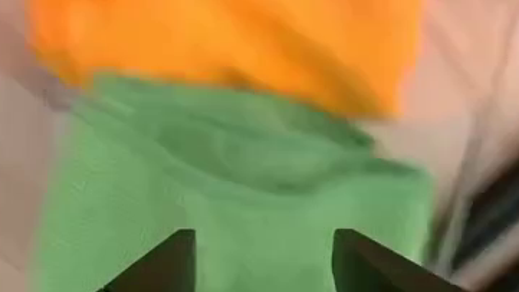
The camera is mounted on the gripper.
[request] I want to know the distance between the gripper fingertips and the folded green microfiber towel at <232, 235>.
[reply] About 130 mm from the folded green microfiber towel at <232, 235>.
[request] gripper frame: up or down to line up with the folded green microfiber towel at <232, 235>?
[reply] To aim directly at the folded green microfiber towel at <232, 235>, the end effector must shift, in its own frame, down.
